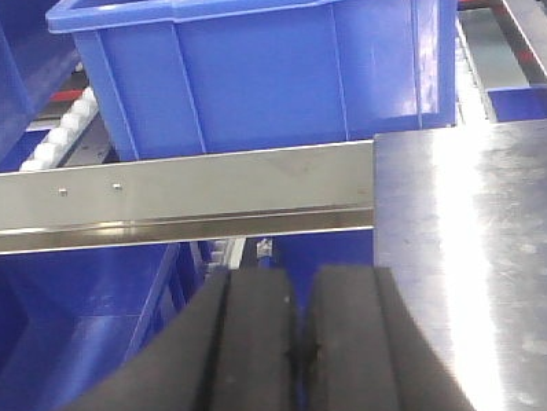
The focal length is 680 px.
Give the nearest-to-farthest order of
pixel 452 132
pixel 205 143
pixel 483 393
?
1. pixel 483 393
2. pixel 452 132
3. pixel 205 143

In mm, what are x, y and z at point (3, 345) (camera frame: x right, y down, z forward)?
(-435, 224, 1121)

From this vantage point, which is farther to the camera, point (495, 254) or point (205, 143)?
point (205, 143)

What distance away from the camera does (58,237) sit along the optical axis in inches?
28.54

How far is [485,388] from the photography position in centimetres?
31.9

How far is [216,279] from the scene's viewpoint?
0.116 meters

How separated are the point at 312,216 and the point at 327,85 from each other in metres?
0.165

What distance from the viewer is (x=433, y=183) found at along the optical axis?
0.473 metres

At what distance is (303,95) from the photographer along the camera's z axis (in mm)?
586

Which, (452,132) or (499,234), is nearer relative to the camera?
(499,234)

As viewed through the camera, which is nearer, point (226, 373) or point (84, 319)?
point (226, 373)

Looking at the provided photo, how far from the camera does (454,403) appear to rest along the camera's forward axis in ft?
0.274

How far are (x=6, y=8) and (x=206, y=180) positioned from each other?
0.970ft

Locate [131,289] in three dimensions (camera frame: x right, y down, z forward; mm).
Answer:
(-262, 154, 1267)

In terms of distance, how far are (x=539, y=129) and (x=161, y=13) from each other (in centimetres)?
31.6

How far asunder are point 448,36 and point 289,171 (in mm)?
196

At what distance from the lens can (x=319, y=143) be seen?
2.055 feet

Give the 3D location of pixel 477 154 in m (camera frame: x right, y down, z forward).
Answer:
(0.149, -0.037, 0.496)

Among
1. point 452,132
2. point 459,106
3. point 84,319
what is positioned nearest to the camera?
point 452,132

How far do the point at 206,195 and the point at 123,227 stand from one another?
0.100 metres

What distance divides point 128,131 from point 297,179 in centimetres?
17.0

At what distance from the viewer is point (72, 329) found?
3.904ft

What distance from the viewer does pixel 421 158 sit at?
0.516 meters
